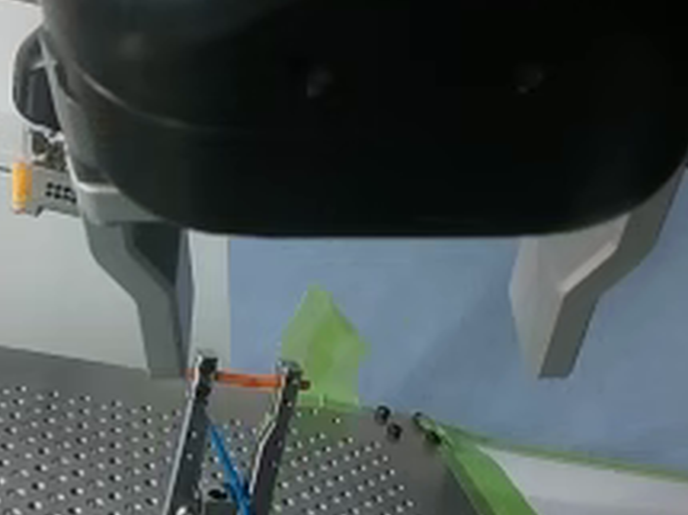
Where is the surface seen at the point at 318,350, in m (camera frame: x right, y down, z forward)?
(-0.019, 0.071, 0.740)

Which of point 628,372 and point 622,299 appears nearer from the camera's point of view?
point 628,372

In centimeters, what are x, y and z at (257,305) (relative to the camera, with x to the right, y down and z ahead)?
(-7.7, 4.3, 86.2)

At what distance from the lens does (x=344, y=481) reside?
0.595 meters

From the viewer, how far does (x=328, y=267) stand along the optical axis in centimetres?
87.0

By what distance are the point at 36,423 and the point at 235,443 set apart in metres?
0.124

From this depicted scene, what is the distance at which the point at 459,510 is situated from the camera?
602 millimetres

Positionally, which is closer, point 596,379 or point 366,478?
point 366,478

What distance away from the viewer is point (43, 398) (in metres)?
0.594

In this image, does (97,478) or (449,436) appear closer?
(97,478)

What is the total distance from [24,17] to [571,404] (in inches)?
33.52

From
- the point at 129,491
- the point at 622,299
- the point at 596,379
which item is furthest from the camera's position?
the point at 622,299

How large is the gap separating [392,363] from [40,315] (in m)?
0.456

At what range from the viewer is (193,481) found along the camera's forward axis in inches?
10.78

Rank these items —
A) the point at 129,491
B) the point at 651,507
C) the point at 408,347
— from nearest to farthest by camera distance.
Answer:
the point at 129,491, the point at 651,507, the point at 408,347

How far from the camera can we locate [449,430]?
0.736 m

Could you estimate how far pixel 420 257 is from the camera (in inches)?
35.08

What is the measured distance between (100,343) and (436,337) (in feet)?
1.459

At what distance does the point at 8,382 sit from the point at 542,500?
360mm

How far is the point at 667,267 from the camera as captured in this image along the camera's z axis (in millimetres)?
1089

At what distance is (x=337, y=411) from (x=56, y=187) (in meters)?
0.324

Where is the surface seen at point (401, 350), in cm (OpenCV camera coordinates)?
(5.3, 8.5, 88.9)

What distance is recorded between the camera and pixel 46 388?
1.998ft
